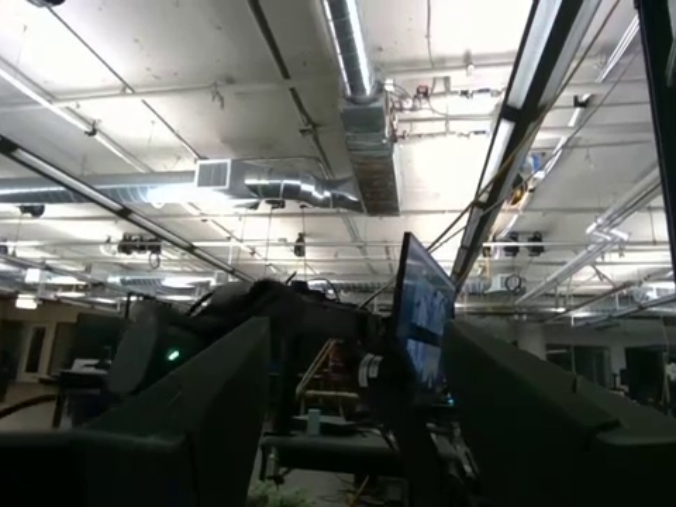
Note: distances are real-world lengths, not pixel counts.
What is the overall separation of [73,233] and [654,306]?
5.971 m

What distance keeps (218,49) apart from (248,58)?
0.167 m

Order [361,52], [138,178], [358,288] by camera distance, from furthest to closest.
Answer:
[358,288], [138,178], [361,52]

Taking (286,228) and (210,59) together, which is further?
(286,228)

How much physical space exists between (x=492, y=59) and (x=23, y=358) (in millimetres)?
4918

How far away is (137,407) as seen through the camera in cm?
6.4

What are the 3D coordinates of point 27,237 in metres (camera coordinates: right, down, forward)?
(-3.334, -0.174, 4.712)

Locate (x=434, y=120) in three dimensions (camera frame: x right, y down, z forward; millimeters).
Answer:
(567, -789, 2734)

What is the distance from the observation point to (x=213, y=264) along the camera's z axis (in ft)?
16.384

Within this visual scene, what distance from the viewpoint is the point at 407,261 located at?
1.022 meters

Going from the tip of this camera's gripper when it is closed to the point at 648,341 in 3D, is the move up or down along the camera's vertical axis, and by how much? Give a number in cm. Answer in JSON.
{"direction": "down", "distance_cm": 84.6}

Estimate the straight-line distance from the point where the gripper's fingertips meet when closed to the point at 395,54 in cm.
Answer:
255.9

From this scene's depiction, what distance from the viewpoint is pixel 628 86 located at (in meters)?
2.544

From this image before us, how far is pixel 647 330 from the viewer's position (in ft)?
15.102

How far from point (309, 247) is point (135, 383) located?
186.87 inches

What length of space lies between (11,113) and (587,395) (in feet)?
12.993

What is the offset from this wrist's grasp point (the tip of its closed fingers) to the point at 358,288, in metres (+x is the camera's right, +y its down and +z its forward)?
(0.223, 0.381, 5.204)

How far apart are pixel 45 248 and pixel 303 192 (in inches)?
128.43

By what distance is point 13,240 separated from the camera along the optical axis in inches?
184.14

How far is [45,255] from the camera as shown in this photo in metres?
4.776

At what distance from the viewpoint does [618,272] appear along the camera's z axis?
4.716 metres

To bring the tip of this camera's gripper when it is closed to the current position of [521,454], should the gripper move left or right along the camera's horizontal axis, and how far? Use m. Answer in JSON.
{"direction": "right", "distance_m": 0.024}

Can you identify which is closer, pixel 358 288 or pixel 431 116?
pixel 431 116

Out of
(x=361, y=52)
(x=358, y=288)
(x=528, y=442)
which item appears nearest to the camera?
(x=528, y=442)

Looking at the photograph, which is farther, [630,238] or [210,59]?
[630,238]

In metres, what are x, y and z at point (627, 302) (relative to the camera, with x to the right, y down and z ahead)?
(2.884, 0.487, 4.640)

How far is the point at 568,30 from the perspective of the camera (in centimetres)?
150.4
